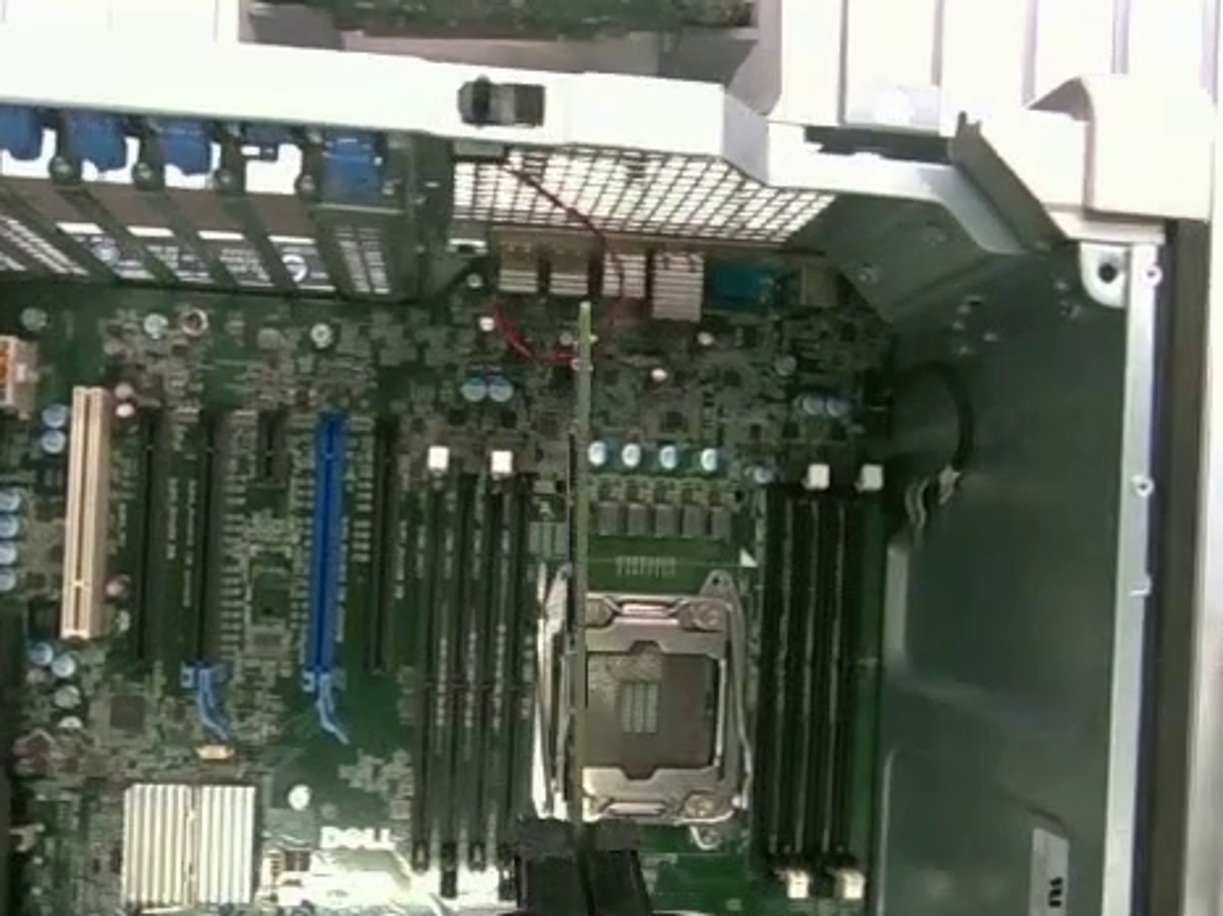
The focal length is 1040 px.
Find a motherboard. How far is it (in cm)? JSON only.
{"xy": [300, 526], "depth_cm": 36.9}
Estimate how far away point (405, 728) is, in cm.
37.1
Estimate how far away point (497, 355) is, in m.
0.375
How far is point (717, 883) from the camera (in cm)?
38.1
